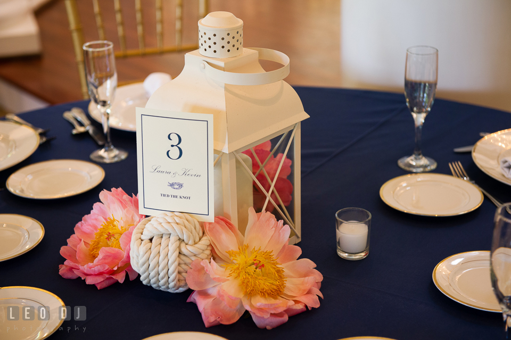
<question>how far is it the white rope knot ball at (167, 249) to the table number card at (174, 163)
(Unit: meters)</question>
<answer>0.113 m.</answer>
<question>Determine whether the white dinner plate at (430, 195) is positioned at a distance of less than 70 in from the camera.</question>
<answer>Yes.</answer>
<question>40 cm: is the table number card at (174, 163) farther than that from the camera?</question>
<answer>Yes.</answer>
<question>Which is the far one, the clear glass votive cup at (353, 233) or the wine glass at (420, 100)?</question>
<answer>The wine glass.</answer>
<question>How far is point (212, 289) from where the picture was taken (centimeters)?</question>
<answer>87.0 cm.</answer>
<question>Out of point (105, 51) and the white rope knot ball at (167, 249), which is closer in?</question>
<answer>The white rope knot ball at (167, 249).</answer>
